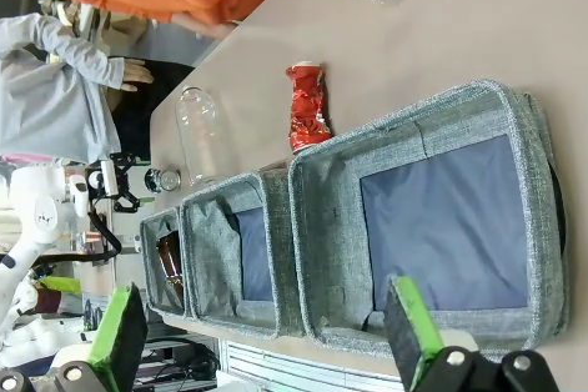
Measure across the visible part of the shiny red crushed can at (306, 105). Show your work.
True span ≈ 4.6 cm
Edge pixels: (292, 108), (325, 103)
Span in the image = sqrt((325 - 292)^2 + (108 - 103)^2) = 33 px
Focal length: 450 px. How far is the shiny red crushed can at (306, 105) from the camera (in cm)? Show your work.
Depth = focal length * true span / span in the image = 450 * 4.6 / 33 = 62.7 cm
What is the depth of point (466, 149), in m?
0.40
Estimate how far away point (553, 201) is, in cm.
29.7
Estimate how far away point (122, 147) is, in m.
1.29
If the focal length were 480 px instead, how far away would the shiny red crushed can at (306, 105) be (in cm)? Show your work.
Depth = focal length * true span / span in the image = 480 * 4.6 / 33 = 66.9 cm
